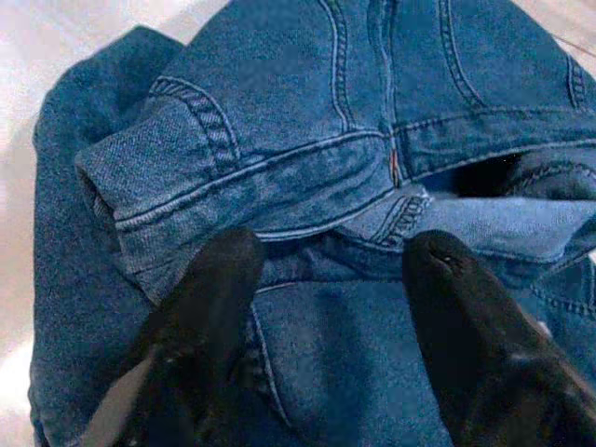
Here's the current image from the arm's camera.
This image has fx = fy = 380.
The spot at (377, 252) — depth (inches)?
About 5.6 in from the camera.
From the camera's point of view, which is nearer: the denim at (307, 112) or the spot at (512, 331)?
The spot at (512, 331), it seems.
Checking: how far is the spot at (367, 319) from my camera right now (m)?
0.137 m or so.
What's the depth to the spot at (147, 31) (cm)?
Looks like 16.4 cm.
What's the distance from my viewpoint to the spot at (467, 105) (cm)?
19.5 cm, roughly.
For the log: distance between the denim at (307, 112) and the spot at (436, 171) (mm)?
About 81 mm, straight-line.
